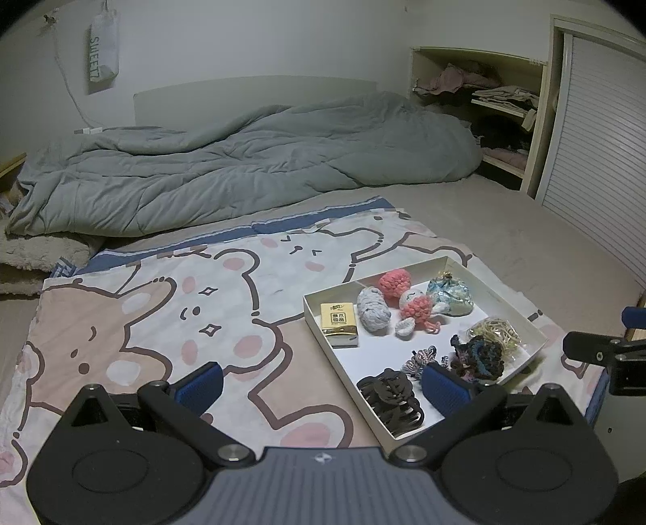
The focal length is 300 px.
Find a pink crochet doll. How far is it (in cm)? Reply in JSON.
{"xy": [418, 309], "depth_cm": 46.2}
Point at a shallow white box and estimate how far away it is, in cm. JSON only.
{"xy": [378, 352], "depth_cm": 44.8}
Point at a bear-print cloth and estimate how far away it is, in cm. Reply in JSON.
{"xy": [131, 325], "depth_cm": 47.1}
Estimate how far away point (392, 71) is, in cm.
128.0
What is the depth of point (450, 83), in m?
1.145
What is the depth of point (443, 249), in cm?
65.2
